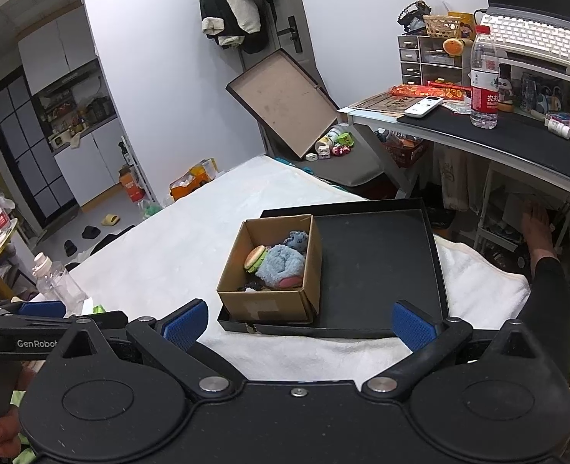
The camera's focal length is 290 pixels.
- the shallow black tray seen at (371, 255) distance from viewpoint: 21.8in
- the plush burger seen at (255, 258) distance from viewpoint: 21.0in
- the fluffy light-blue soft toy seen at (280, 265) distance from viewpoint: 19.9in
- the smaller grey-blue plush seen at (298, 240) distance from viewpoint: 22.4in
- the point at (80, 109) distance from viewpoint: 87.0in
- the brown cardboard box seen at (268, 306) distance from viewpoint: 17.4in
